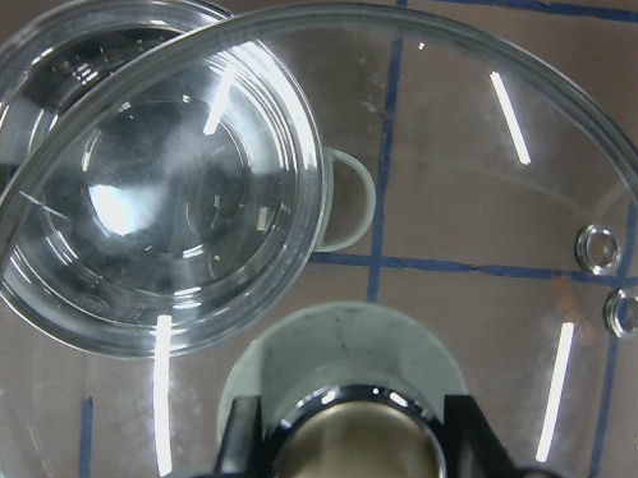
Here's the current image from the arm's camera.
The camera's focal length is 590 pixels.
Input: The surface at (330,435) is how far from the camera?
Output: 13.4 centimetres or so.
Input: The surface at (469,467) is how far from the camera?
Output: 13.4 centimetres or so.
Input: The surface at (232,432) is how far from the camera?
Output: 13.7 centimetres or so.
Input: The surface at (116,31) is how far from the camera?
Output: 37.8 centimetres or so.
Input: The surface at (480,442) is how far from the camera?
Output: 13.2 centimetres or so.
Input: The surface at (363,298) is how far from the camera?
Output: 53.4 centimetres or so.
